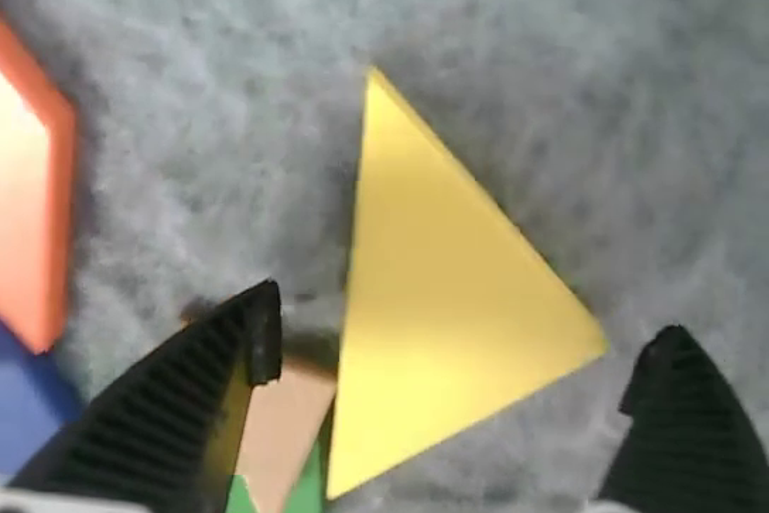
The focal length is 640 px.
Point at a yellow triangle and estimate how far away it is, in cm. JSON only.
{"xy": [444, 248], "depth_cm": 11.2}
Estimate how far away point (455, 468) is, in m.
0.148
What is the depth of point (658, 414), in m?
0.091
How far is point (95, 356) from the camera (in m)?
0.138
